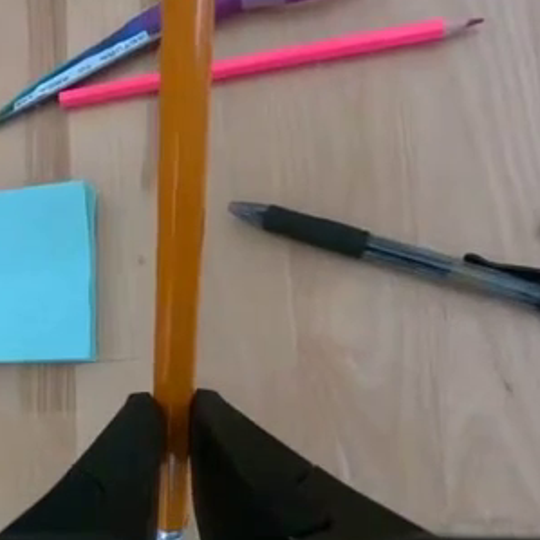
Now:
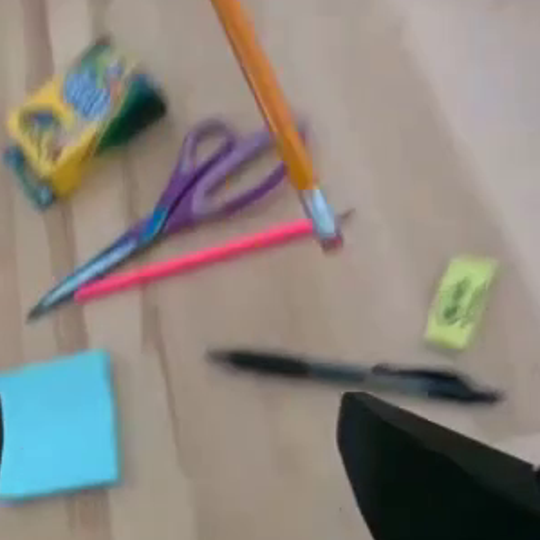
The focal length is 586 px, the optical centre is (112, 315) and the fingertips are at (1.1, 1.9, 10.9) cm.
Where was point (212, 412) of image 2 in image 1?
[224, 286]
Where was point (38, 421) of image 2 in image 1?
out of view
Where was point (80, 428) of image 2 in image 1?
[47, 289]
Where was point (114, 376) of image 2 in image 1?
[100, 221]
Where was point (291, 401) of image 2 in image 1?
[336, 286]
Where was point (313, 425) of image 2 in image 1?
[361, 323]
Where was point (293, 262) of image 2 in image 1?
[379, 85]
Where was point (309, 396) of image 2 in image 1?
[363, 283]
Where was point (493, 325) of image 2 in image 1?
out of view
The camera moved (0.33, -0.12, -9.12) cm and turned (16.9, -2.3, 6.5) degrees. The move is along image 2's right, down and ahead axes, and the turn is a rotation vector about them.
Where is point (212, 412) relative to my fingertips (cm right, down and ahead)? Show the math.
Match in image 1: (224, 286)
Lens distortion: small
With the camera's turn undone = (224, 286) rotated by (-16.9, 2.3, -6.5) degrees = (258, 447)
Shift in x = 258 - 212 = 46 px
Pixels from centre = 258 - 112 = 146 px
Depth = (focal length · move right - pixels from centre · move ahead) / shift = (586 · 0.33 - 146 · (-9.12)) / 46 = (193.38 - (-1331.52)) / 46 = 1524.9 / 46 = 33.1 cm
Right of the camera = (x - centre x) · depth / focal length = (212 - 112) · 33.1 / 586 = 5.6 cm
Down from the camera = (y - centre y) · depth / focal length = (412 - 315) · 33.1 / 586 = 5.5 cm
Offset = (right, down, depth) - fingertips = (5.6, 5.5, 33.1) - (1.1, 1.9, 10.9) = (4.5, 3.6, 22.2) cm
If I closed now, would that point be between the fingertips? no
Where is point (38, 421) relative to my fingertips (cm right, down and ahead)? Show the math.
Match in image 1: out of view, so can't triangulate
Depth ≈ 34.5 cm
Right of the camera = (x - centre x) · depth / focal length = (38 - 112) · 34.5 / 586 = -4.4 cm
Down from the camera = (y - centre y) · depth / focal length = (421 - 315) · 34.5 / 586 = 6.2 cm
Offset = (right, down, depth) - fingertips = (-4.4, 6.2, 34.5) - (1.1, 1.9, 10.9) = (-5.5, 4.3, 23.6) cm
If I closed now, would that point be between the fingertips? no
